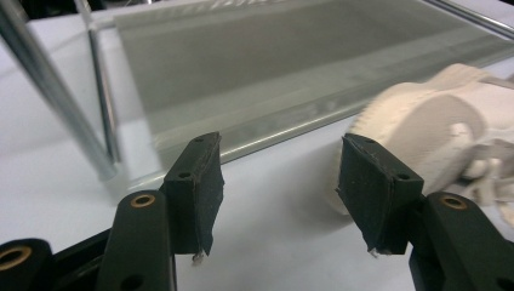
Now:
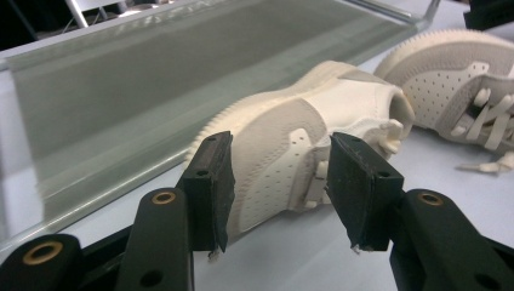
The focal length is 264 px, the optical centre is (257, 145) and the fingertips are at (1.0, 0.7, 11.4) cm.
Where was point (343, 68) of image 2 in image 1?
[480, 73]
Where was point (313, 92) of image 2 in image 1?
[460, 90]
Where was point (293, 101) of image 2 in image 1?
[446, 95]
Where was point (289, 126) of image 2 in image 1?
[451, 118]
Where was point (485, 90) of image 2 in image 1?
out of view
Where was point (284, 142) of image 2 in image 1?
[448, 133]
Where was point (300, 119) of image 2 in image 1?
[460, 113]
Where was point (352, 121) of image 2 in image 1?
[509, 126]
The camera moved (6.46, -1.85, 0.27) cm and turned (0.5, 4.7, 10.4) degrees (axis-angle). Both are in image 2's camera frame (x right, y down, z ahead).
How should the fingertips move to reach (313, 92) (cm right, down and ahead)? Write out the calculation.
In image 1: (460, 90)
Lens distortion: small
Without the rotation = (460, 90) rotated by (-0.5, -4.7, -10.4) degrees = (415, 64)
Parallax in x = 415 - 313 = 102 px
Pixels from centre = 415 - 257 = 158 px
Depth = (focal length · move right - pixels from centre · move ahead) / parallax = (264 · 6.46 - 158 · 0.27) / 102 = (1705.44 - 42.66) / 102 = 1662.78 / 102 = 16.3 cm
Right of the camera = (x - centre x) · depth / focal length = (313 - 257) · 16.3 / 264 = 3.5 cm
Down from the camera = (y - centre y) · depth / focal length = (92 - 145) · 16.3 / 264 = -3.3 cm
From the fingertips = (right, down, depth) - fingertips = (3.5, -3.3, 16.3) - (1.0, 0.7, 11.4) = (2.5, -4.0, 4.9) cm
Would the fingertips close on that exact spot? no
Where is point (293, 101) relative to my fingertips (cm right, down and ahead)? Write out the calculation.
In image 1: (446, 95)
Lens distortion: small
Without the rotation = (446, 95) rotated by (-0.5, -4.7, -10.4) degrees = (404, 70)
Parallax in x = 404 - 293 = 111 px
Pixels from centre = 404 - 257 = 147 px
Depth = (focal length · move right - pixels from centre · move ahead) / parallax = (264 · 6.46 - 147 · 0.27) / 111 = (1705.44 - 39.69) / 111 = 1665.75 / 111 = 15.0 cm
Right of the camera = (x - centre x) · depth / focal length = (293 - 257) · 15.0 / 264 = 2.0 cm
Down from the camera = (y - centre y) · depth / focal length = (101 - 145) · 15.0 / 264 = -2.5 cm
From the fingertips = (right, down, depth) - fingertips = (2.0, -2.5, 15.0) - (1.0, 0.7, 11.4) = (1.0, -3.2, 3.6) cm
Would the fingertips close on that exact spot? no
